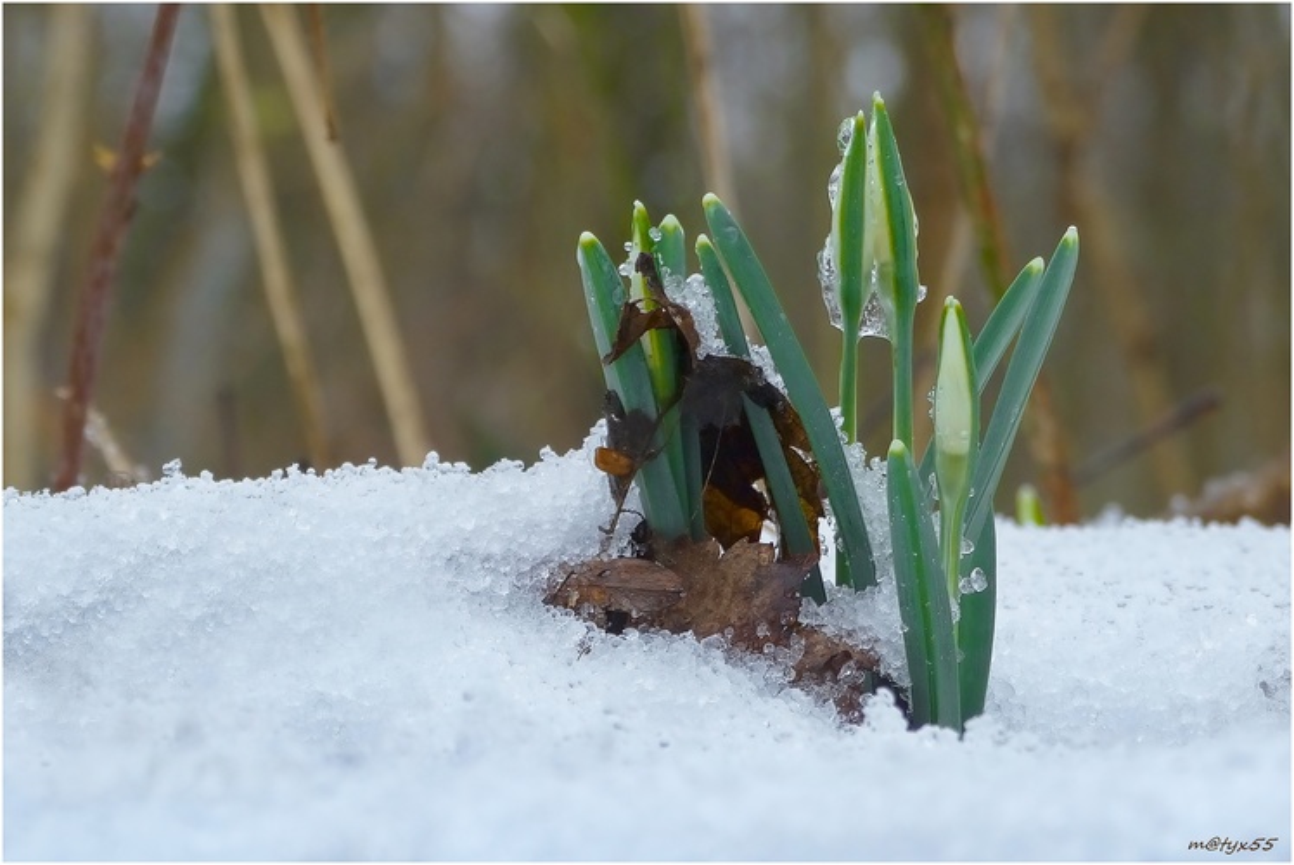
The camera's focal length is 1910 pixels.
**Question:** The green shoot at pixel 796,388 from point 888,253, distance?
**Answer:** 26 mm.

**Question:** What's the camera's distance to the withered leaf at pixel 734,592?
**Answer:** 312 mm.

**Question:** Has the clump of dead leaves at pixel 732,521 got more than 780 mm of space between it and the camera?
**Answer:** No.

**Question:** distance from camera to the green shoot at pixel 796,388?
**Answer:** 302 mm.

